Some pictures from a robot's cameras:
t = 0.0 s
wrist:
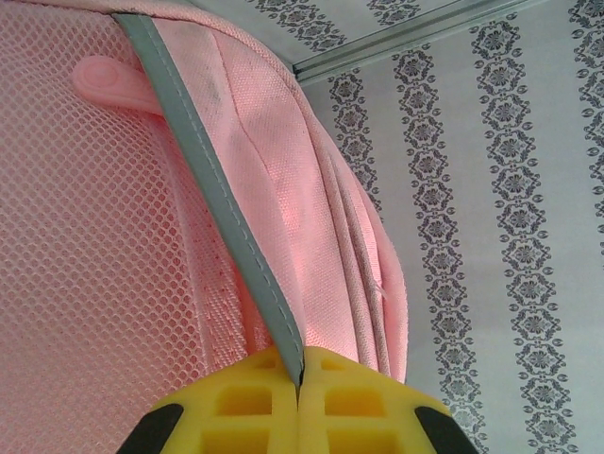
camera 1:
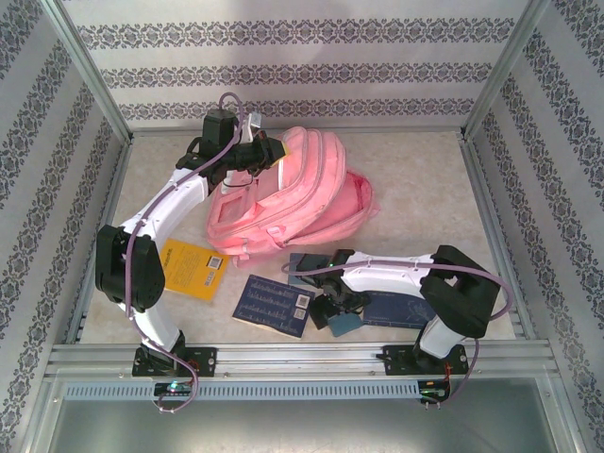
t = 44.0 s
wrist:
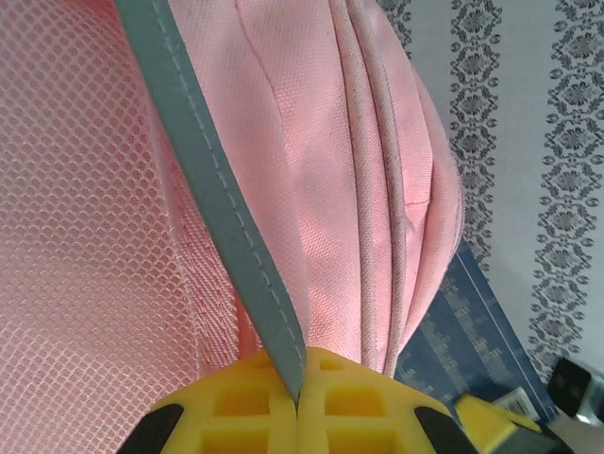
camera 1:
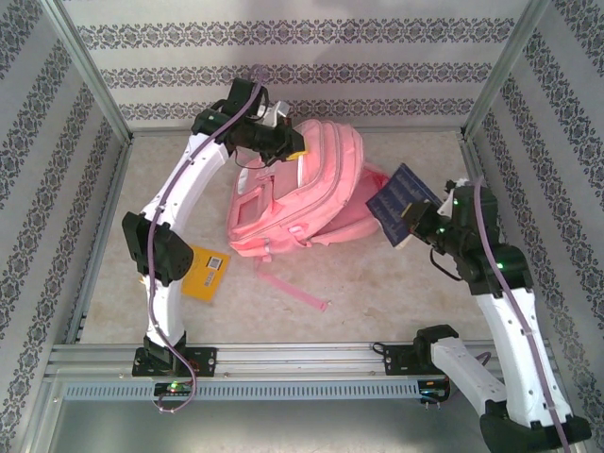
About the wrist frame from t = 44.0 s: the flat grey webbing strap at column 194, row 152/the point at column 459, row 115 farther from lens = point at column 459, row 115
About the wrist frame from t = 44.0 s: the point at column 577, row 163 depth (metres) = 0.520
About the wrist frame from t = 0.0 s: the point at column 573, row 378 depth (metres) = 0.598
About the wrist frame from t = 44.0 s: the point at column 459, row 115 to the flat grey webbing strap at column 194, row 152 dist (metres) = 0.626
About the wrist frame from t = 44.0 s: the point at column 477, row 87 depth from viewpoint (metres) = 0.571
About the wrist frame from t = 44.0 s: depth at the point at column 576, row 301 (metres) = 0.565
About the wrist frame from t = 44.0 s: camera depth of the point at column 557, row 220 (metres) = 0.552
